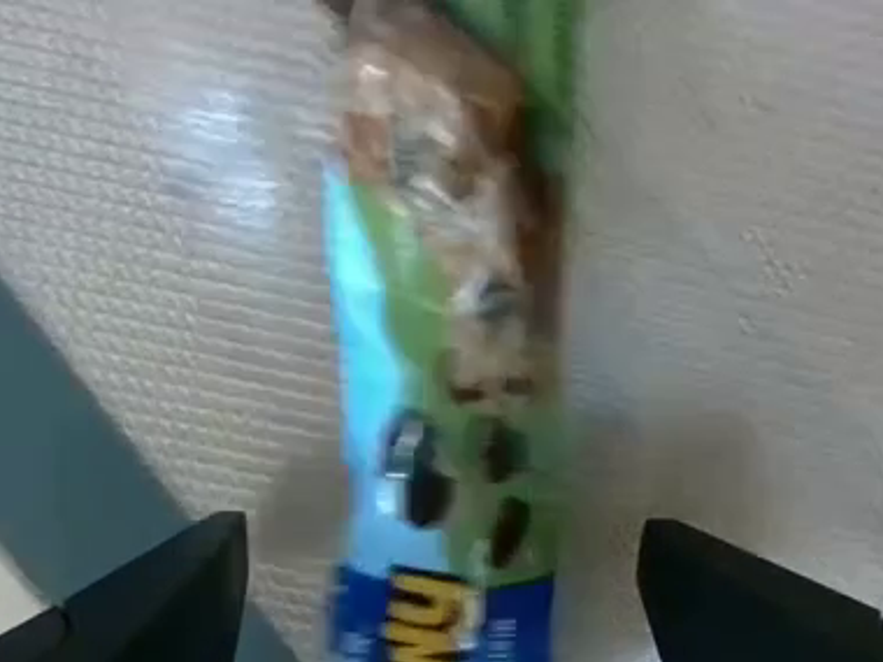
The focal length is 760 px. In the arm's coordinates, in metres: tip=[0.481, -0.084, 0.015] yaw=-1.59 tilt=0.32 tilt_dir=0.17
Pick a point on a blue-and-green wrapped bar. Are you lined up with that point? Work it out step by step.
Blue-and-green wrapped bar: pixel (444, 465)
Where the gripper would land: (461, 555)
Error right in the picture ≈ -0.002 m
Error up in the picture ≈ 0.013 m
Picture right, in the arm's axes = (cos(yaw), sin(yaw)) = (cos(-1.59), sin(-1.59)) = (-0.019, -1.000)
Picture up, in the arm's axes = (-sin(yaw), cos(yaw)) = (1.000, -0.019)
Move = error right * picture right + error up * picture up = -0.002 * (-0.019, -1.000) + 0.013 * (1.000, -0.019) = (0.013, 0.002) m
Target = tip + move = (0.481, -0.084) + (0.013, 0.002) = (0.494, -0.082) m
Length of the move = sqrt(0.013^2 + 0.002^2) = 0.013 m
Lined up (within 0.02 m)? 0.013 < 0.02, so yes
